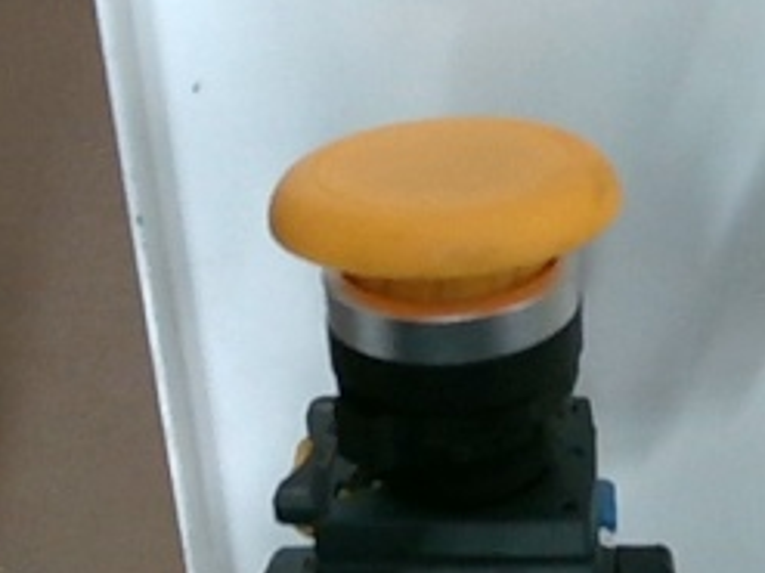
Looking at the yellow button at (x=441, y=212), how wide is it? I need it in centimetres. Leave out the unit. 4
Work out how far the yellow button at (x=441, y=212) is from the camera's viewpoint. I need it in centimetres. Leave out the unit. 13
